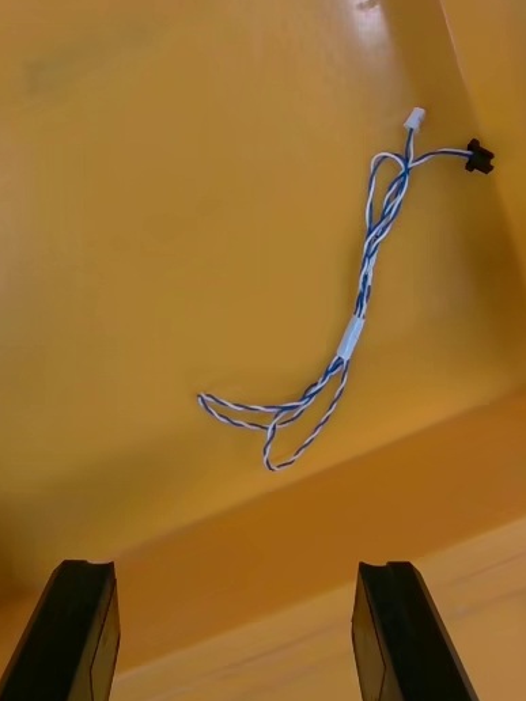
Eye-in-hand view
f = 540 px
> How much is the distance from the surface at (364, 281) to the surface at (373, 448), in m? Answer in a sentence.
The actual distance between the surface at (364, 281) and the surface at (373, 448) is close to 0.081 m.
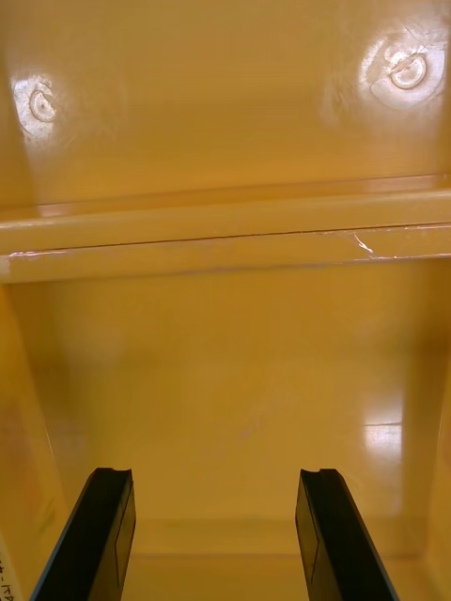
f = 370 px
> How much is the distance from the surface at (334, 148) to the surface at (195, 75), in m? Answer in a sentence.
The actual distance between the surface at (334, 148) and the surface at (195, 75) is close to 0.090 m.
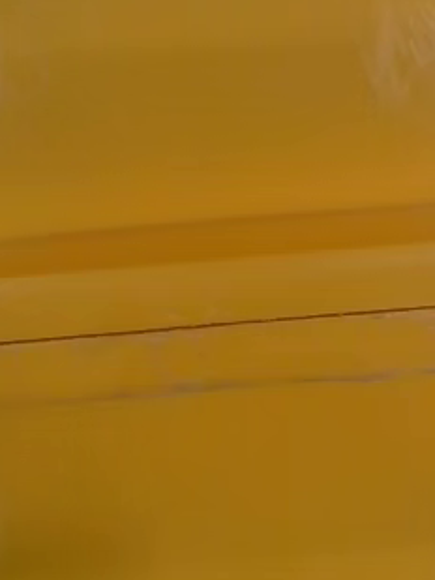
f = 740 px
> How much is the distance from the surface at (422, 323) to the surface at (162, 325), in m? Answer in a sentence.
The actual distance between the surface at (422, 323) and the surface at (162, 325) is close to 0.063 m.
